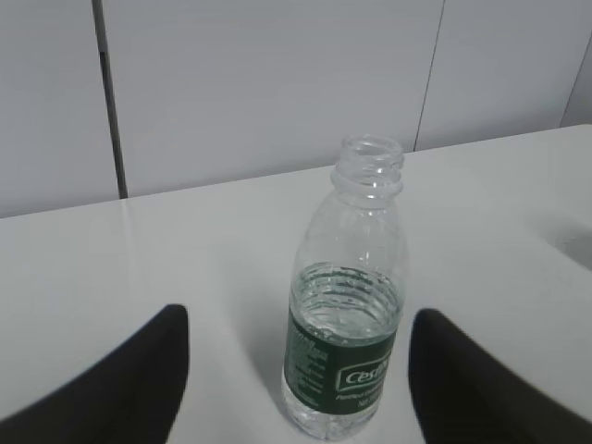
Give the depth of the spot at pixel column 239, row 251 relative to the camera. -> 41.1 cm
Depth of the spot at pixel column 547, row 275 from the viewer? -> 40.9 cm
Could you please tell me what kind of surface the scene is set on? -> It is a plain, smooth, light-coloured surface, like a tabletop, with pale panels behind it.
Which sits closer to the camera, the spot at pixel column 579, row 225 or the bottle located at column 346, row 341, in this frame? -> the bottle located at column 346, row 341
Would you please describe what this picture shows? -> A clear plastic bottle with a green label and no cap stands upright on a pale surface in front of light grey panels, with two dark, blurry gripper fingers at the bottom of the view.
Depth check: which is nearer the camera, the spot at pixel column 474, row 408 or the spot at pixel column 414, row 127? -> the spot at pixel column 474, row 408
